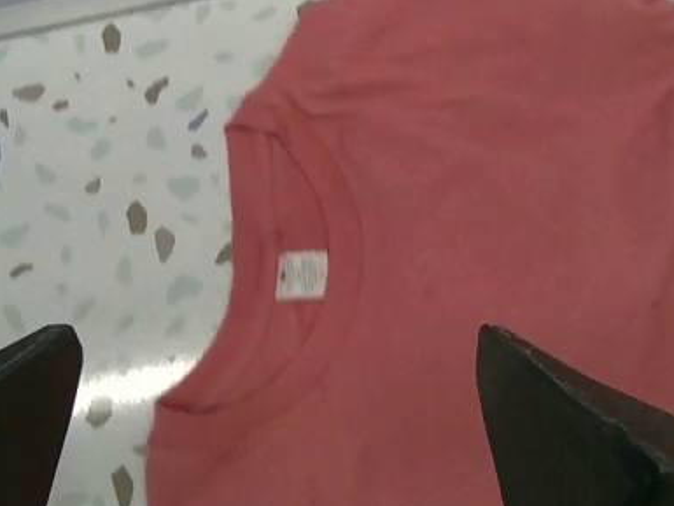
The depth of the point at (55, 503) is 38 cm.
The z-distance from the camera to the point at (219, 238) is 40 cm.
The point at (587, 27) lies at roughly 42 cm from the camera.
The depth of the collar near (275, 387) is 39 cm.
The point at (67, 128) has a depth from the camera of 41 cm.
The photo places the point at (25, 277) at a depth of 40 cm.
The point at (111, 140) is at a depth of 41 cm.
The photo places the point at (666, 260) at a depth of 40 cm.
